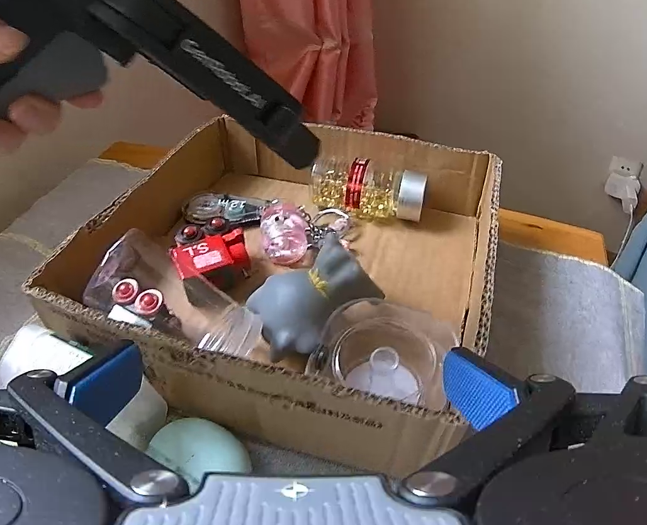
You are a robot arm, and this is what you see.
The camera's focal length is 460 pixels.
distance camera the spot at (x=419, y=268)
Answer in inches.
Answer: 13.6
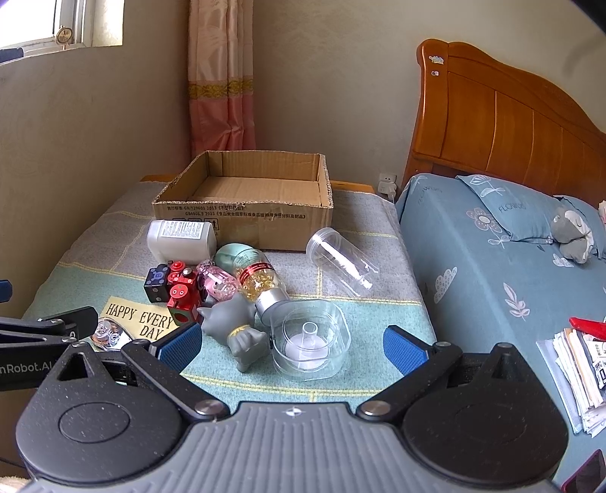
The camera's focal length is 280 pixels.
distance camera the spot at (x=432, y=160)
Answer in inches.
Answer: 39.9
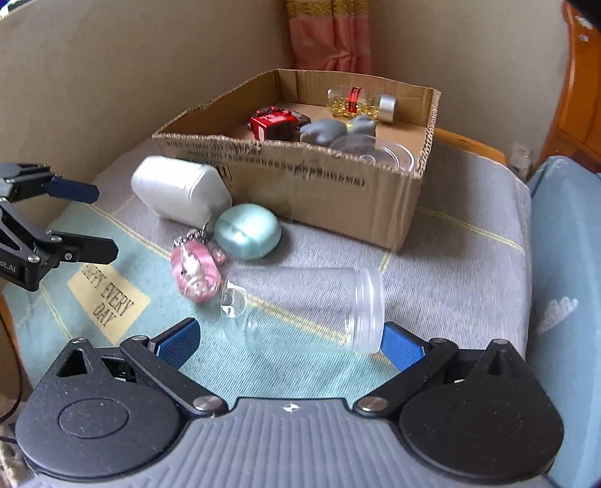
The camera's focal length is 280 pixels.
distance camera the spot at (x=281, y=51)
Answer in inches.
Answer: 27.6
